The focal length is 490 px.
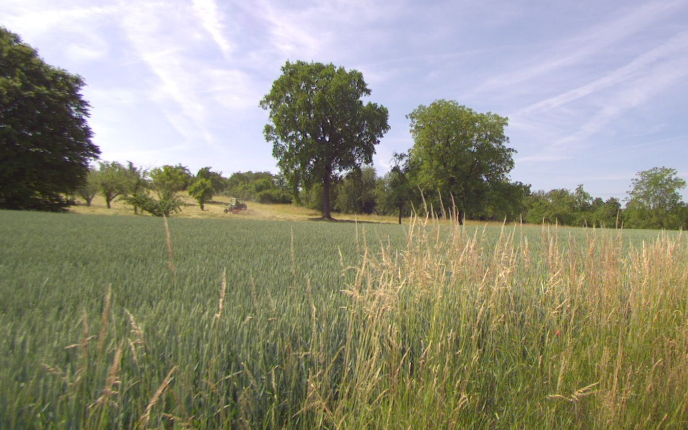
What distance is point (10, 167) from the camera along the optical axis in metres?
32.8

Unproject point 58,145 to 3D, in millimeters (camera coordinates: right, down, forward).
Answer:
(-19276, -4548, 34689)

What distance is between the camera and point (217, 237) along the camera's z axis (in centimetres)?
1049

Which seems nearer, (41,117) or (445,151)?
(41,117)

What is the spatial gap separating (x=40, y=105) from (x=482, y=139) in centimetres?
4281

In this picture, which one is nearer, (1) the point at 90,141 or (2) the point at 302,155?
(1) the point at 90,141

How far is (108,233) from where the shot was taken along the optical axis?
10483 mm

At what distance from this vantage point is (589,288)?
3927mm

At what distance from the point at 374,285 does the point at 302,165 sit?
55.1m

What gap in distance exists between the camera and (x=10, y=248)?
24.7 feet

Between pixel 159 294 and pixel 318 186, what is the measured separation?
224 ft

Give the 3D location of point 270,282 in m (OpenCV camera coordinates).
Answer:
(-0.70, 0.62, 4.71)

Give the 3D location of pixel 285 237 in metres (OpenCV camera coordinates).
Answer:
(-1.35, 0.51, 11.58)

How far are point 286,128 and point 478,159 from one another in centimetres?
2358

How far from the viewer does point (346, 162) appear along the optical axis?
60056mm

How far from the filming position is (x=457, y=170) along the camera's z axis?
187 ft

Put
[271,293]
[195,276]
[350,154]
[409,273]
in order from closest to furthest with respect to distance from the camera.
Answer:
[271,293]
[195,276]
[409,273]
[350,154]

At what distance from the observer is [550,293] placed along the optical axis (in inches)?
179

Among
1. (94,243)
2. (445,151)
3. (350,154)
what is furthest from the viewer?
(350,154)

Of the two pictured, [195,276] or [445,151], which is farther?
[445,151]

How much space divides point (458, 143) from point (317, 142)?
16.6 meters

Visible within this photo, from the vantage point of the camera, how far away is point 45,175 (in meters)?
34.4

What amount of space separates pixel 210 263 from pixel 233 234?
5.50 m
